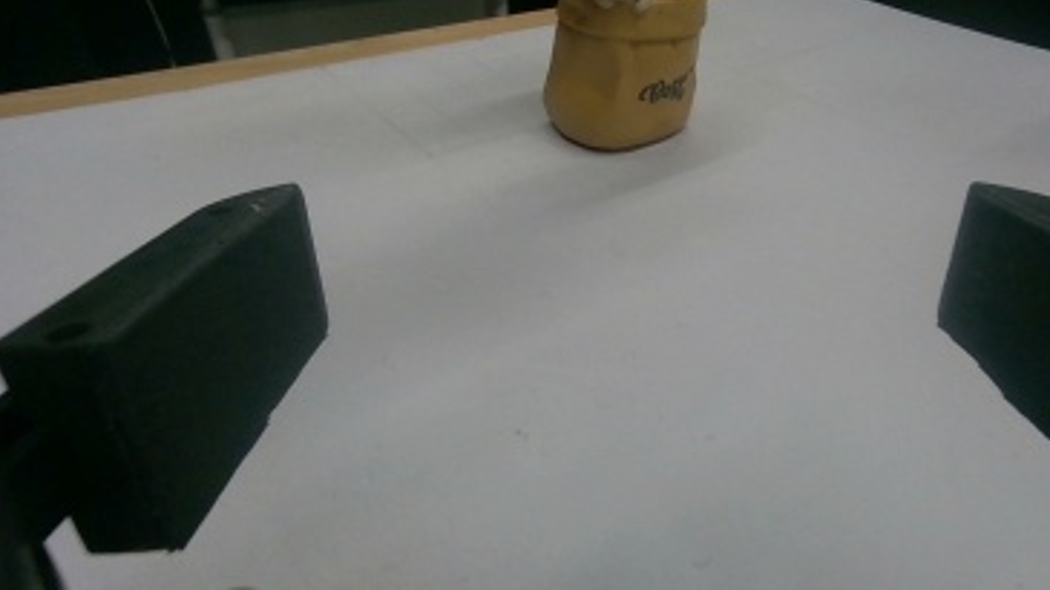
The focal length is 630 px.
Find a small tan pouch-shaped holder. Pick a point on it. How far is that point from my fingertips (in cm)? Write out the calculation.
Where the fingertips would meet: at (629, 218), depth ≈ 10.8 cm
Small tan pouch-shaped holder: at (625, 61), depth ≈ 30.7 cm
Forward = object depth - fingertip depth = 30.7 - 10.8 = 19.9 cm
Right of the fingertips ≈ 0.7 cm
Down from the fingertips ≈ -8.6 cm
Total distance = √(forward² + right² + down²) = √(19.9² + 0.7² + (-8.6)²) = 21.7 cm
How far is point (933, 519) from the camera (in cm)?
17.1
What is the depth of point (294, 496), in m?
0.165
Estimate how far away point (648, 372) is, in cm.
20.9
